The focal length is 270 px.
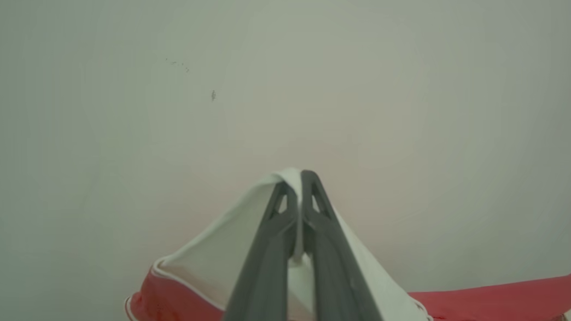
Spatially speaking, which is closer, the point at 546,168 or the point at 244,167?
the point at 244,167

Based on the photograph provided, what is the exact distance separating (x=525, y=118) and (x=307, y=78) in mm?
399

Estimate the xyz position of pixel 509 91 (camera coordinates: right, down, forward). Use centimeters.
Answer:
(33.9, -10.5, 38.9)

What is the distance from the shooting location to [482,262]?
0.525 m

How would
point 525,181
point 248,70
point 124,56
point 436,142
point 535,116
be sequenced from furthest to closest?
point 525,181 > point 535,116 > point 436,142 > point 248,70 > point 124,56

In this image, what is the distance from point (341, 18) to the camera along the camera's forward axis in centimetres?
27.0

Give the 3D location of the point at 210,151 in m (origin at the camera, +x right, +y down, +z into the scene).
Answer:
(-0.076, -0.010, 0.272)

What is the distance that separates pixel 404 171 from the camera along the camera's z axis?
1.213 ft

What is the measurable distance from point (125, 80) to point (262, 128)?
5.16 inches

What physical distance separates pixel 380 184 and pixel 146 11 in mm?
324

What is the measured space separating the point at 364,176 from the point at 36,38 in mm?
352

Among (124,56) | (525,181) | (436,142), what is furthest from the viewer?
(525,181)

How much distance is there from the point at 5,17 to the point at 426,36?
1.317 ft

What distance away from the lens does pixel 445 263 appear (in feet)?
1.576

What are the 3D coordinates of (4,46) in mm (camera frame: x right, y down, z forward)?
(-215, -87, 192)

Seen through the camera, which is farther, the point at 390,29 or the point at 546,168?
the point at 546,168

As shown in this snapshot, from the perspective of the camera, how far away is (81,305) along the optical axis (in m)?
0.284

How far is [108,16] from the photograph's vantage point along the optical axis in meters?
0.208

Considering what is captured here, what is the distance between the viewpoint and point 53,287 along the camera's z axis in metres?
0.268

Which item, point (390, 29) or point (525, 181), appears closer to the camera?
point (390, 29)

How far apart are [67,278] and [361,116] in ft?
1.177

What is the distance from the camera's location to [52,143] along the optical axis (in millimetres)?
225

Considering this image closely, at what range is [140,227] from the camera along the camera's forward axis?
0.276 m
